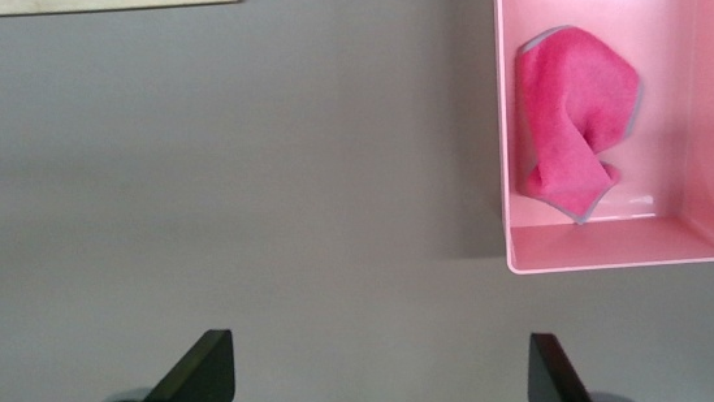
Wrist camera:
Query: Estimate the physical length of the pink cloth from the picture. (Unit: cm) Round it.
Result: 23 cm
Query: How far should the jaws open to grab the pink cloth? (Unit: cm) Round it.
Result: 12 cm
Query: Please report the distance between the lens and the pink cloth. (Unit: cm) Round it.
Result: 54 cm
